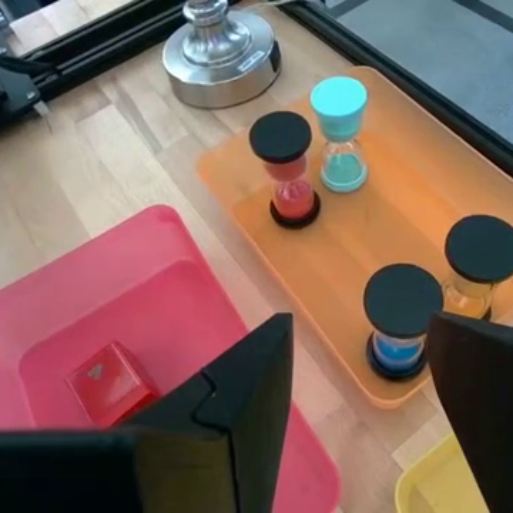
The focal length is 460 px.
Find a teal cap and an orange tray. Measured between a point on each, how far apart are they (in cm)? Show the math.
Teal cap: at (339, 93), depth ≈ 36.4 cm
Orange tray: at (379, 227), depth ≈ 41.5 cm
Gap in the image plane ≈ 10.9 cm
Depth gap = 41.5 - 36.4 = 5.1 cm
Distance = √(gap in the image plane² + depth gap²) = √(10.9² + 5.1²) = 12.0 cm
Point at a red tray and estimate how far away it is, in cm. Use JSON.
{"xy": [130, 291], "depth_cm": 40.3}
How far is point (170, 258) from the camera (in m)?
0.405
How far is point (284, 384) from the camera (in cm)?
9.2
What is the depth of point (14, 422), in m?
0.340
